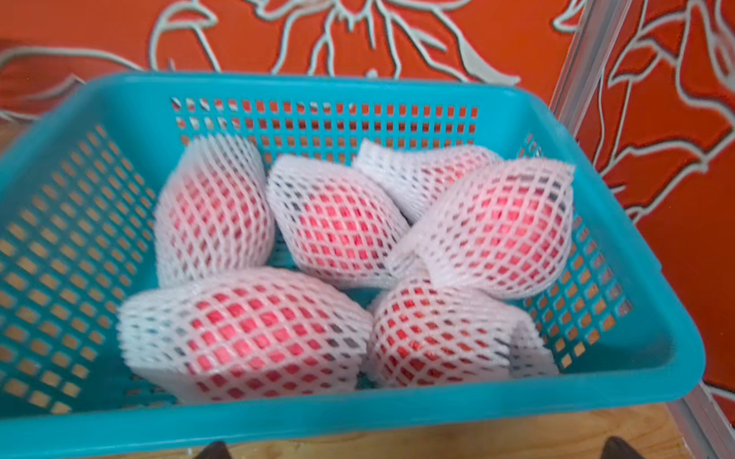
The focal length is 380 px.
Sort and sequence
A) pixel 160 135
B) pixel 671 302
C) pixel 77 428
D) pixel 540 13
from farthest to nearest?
pixel 540 13 → pixel 160 135 → pixel 671 302 → pixel 77 428

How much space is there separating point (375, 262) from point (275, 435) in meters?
0.142

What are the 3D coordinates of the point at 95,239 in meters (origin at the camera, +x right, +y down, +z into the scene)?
(-0.175, 0.007, 0.276)

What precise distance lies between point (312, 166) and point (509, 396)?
0.200 m

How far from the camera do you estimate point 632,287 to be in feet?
0.592

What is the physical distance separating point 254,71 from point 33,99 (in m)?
0.249

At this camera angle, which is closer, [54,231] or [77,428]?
[77,428]

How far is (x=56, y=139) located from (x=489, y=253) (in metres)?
0.270

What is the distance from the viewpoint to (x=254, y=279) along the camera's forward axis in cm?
21.2

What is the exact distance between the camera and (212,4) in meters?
0.422

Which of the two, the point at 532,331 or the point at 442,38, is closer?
the point at 532,331

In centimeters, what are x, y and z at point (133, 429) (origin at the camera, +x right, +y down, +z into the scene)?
(-7.6, 6.2, 13.6)

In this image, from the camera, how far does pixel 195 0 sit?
0.421 meters

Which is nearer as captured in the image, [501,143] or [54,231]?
[54,231]

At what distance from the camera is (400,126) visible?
0.339 metres

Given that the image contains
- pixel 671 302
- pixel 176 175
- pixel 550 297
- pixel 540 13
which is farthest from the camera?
pixel 540 13

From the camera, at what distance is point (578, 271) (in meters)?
0.220

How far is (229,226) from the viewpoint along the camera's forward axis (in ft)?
0.848

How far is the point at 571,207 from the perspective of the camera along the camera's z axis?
0.738 feet

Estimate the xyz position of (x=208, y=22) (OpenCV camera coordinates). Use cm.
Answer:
(-16.2, -20.2, 43.3)

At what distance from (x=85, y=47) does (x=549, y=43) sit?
20.28 inches

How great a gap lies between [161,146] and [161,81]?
0.157 feet

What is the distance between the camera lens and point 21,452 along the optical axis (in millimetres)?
133
